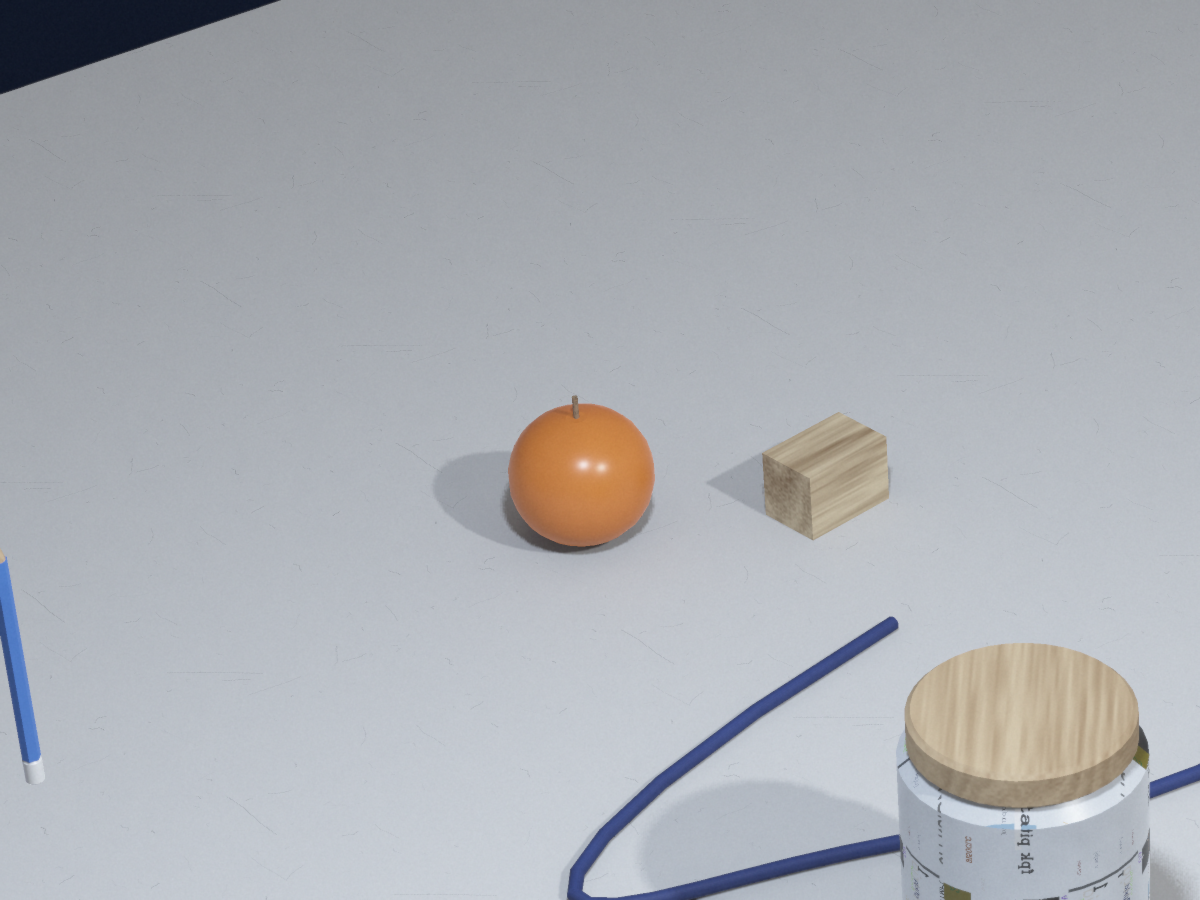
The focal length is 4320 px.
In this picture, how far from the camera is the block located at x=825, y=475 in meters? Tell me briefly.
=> The depth is 1.82m.
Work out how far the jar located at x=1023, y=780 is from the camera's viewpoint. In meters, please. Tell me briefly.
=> Somewhere near 1.47m.
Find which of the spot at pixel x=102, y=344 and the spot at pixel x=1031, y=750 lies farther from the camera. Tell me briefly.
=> The spot at pixel x=102, y=344 is farther.
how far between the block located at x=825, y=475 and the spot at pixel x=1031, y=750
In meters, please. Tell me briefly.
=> Around 0.35m, point to point.
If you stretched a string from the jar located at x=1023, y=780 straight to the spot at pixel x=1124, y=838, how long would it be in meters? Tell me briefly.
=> Estimated: 0.05m.
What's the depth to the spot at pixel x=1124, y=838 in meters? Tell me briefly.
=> 1.50m.
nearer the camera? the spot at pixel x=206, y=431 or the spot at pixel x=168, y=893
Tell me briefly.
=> The spot at pixel x=168, y=893 is in front.
